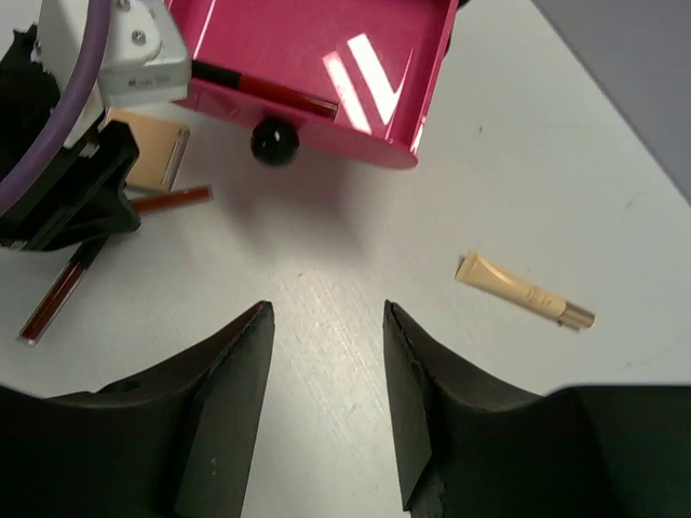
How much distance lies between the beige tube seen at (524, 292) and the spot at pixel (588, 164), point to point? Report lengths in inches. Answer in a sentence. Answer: In the real scene, the beige tube seen at (524, 292) and the spot at pixel (588, 164) are separated by 7.0 in, point to point.
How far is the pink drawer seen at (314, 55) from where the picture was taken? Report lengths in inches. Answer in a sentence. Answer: The z-distance from the camera to the pink drawer seen at (314, 55) is 11.1 in.
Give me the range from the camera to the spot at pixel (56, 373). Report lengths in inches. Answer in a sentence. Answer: The estimated depth of the spot at pixel (56, 373) from the camera is 12.1 in.
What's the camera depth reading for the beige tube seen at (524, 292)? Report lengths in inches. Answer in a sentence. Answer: By my estimate, the beige tube seen at (524, 292) is 14.7 in from the camera.
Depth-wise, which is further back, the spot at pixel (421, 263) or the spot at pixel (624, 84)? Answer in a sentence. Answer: Of the spot at pixel (421, 263) and the spot at pixel (624, 84), the one farther from the camera is the spot at pixel (624, 84).
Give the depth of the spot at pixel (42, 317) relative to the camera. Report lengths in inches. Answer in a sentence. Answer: The spot at pixel (42, 317) has a depth from the camera of 12.4 in.
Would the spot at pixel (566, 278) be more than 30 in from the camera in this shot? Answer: no
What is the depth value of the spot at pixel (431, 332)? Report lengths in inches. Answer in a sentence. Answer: In this image, the depth of the spot at pixel (431, 332) is roughly 14.2 in.
